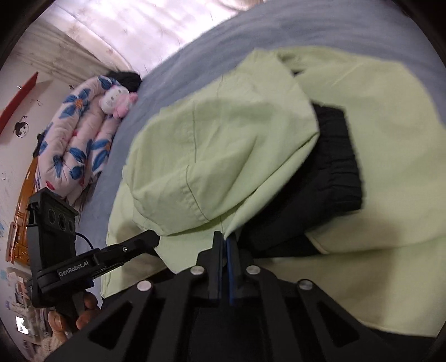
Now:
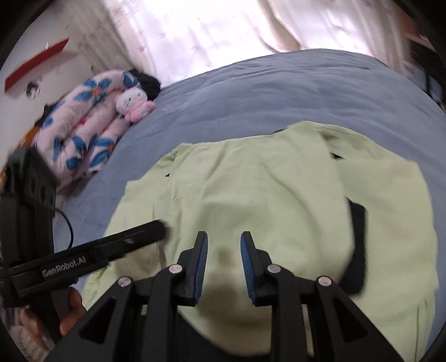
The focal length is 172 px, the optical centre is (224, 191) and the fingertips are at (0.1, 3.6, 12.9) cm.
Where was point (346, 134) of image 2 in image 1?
[307, 49]
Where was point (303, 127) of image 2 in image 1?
[258, 53]
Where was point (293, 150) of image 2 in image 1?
[250, 77]
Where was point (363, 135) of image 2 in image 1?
[327, 47]
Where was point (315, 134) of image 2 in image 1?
[270, 56]
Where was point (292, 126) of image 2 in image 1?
[248, 57]
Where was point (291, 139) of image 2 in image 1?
[247, 68]
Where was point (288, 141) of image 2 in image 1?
[244, 71]
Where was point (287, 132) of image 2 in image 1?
[244, 64]
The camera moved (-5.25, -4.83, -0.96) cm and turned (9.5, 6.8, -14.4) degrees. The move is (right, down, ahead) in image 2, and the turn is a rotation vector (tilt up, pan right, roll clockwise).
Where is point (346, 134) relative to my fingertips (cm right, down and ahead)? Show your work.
In image 1: (307, 49)
Lens distortion: too large to triangulate
Estimated depth ~ 20.9 cm
Right of the camera ~ 19.4 cm
Down from the camera ~ -9.1 cm
From the fingertips = (right, down, depth) - fingertips = (19.4, -9.1, 20.9) - (0.1, 3.6, 12.9) = (19.3, -12.7, 8.0) cm
If I closed now, would that point be between the fingertips? no
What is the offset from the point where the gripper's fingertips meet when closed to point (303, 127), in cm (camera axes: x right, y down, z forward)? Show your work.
In image 1: (258, 53)
Lens distortion: too large to triangulate
Estimated depth ~ 22.3 cm
Right of the camera ~ 11.9 cm
Down from the camera ~ -9.7 cm
From the fingertips = (right, down, depth) - fingertips = (11.9, -9.7, 22.3) - (0.1, 3.6, 12.9) = (11.8, -13.3, 9.4) cm
If I closed now, would that point be between the fingertips? no
